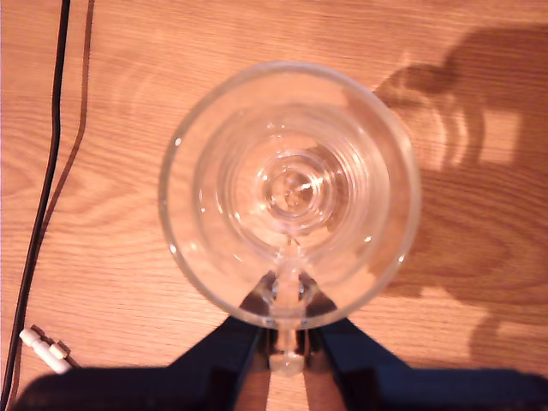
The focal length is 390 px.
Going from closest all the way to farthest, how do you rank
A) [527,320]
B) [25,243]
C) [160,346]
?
1. [527,320]
2. [160,346]
3. [25,243]

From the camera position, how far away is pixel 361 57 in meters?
0.210

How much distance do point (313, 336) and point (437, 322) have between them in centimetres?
12.9

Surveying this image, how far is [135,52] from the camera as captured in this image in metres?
0.237

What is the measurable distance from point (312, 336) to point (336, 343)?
12 millimetres

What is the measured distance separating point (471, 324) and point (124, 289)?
0.639 ft

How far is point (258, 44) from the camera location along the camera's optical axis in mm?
221

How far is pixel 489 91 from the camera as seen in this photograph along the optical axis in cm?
19.7

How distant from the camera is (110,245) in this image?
0.240 m

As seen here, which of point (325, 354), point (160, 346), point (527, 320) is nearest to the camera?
point (325, 354)

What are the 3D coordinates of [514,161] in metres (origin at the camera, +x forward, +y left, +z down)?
(0.194, -0.116, -0.022)

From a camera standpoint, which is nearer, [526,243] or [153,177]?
[526,243]

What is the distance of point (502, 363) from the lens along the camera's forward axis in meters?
0.193

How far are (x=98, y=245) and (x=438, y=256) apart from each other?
7.76 inches

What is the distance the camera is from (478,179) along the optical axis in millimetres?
197

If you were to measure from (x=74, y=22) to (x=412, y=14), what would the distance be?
0.204 m

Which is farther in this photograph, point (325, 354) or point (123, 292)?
point (123, 292)

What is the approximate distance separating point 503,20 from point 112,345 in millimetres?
282

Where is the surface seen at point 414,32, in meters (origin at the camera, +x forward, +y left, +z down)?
(0.204, -0.071, -0.091)

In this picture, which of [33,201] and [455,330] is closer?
[455,330]

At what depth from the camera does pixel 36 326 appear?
250 millimetres

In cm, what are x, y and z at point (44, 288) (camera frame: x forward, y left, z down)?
(24.9, 15.0, 5.3)

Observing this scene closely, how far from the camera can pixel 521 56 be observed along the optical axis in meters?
0.194
